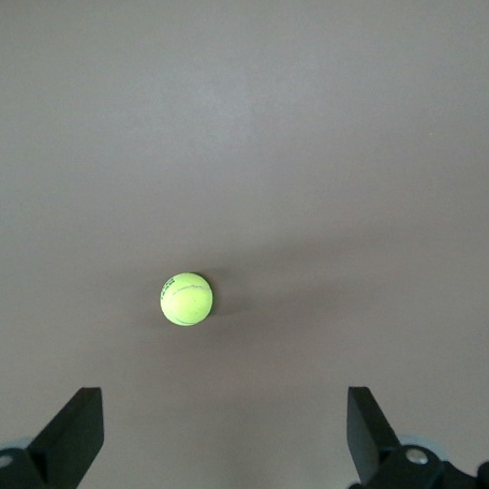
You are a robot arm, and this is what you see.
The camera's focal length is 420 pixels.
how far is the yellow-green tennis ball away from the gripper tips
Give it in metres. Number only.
0.343
